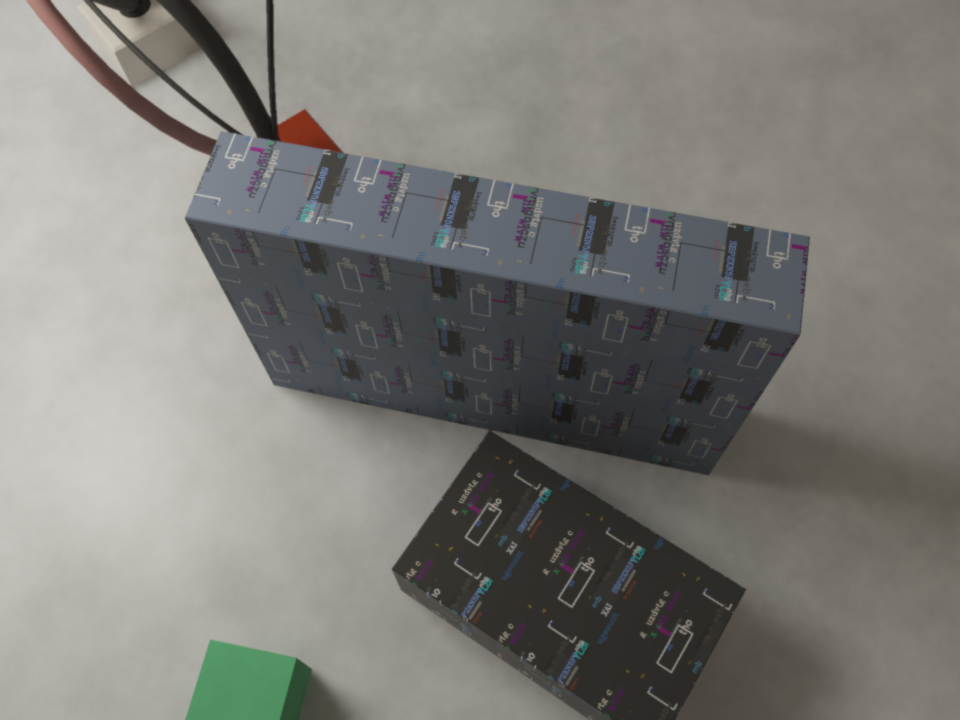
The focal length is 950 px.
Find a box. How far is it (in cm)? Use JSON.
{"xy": [567, 587], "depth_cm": 52.7}
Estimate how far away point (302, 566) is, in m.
0.597
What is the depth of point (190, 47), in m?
0.766
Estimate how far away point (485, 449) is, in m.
0.562
